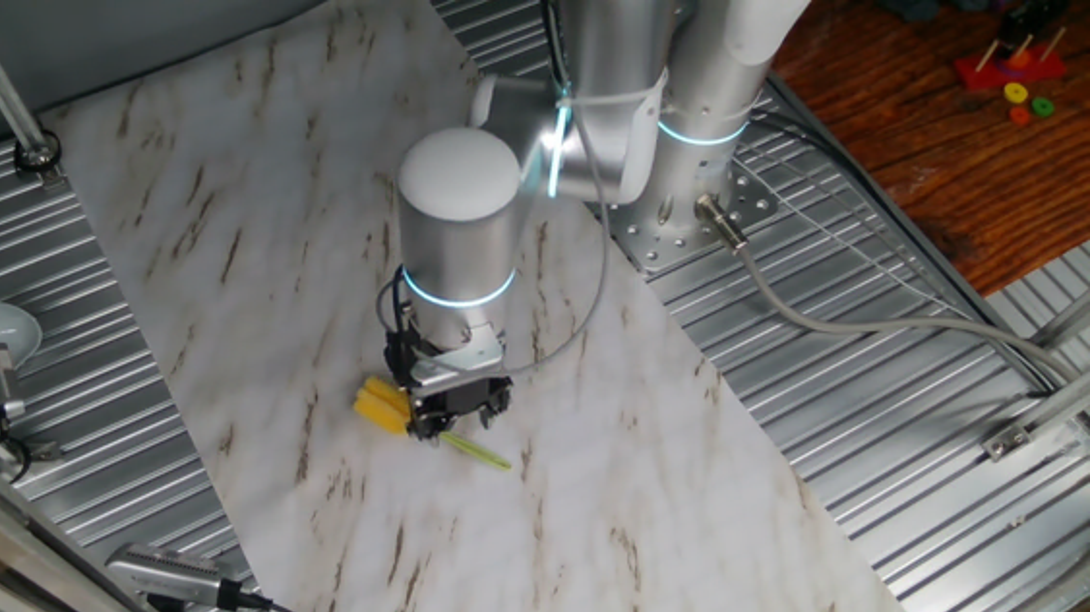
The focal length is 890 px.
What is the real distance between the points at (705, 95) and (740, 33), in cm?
10.2
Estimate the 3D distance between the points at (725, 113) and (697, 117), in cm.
3.1
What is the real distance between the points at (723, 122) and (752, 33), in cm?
14.5
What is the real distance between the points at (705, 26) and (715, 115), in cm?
11.9
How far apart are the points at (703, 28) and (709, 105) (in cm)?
9.9
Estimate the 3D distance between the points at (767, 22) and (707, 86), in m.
0.11
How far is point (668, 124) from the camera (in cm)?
108.2
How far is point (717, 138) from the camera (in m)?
1.08
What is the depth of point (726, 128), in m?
1.06
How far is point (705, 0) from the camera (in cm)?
92.6
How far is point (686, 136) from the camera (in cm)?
107.9
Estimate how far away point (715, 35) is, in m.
0.95
